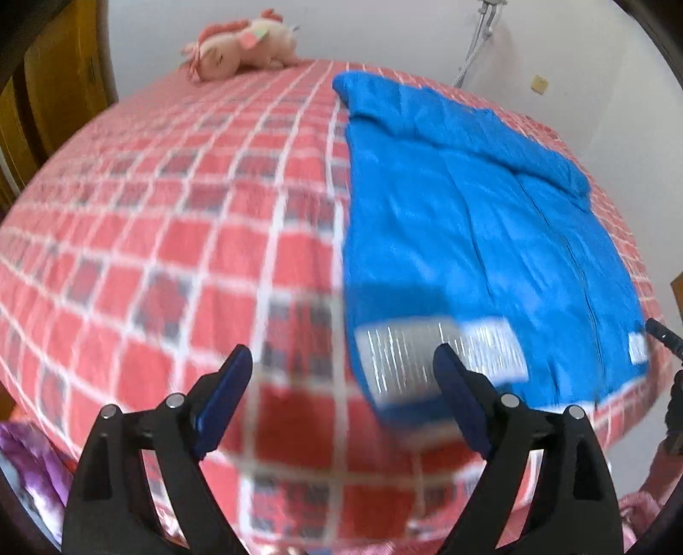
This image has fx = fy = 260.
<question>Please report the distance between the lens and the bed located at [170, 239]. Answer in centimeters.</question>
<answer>16.9 cm, roughly.</answer>
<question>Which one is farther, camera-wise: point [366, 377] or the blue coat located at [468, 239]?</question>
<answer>I'd go with the blue coat located at [468, 239].</answer>
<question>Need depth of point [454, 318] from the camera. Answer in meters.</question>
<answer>Maybe 0.144 m.</answer>
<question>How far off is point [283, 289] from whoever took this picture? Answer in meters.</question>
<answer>About 0.160 m.</answer>
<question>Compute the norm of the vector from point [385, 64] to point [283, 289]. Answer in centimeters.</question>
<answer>About 120.6 cm.</answer>
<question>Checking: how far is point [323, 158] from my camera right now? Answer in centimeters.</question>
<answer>Around 24.2 cm.</answer>
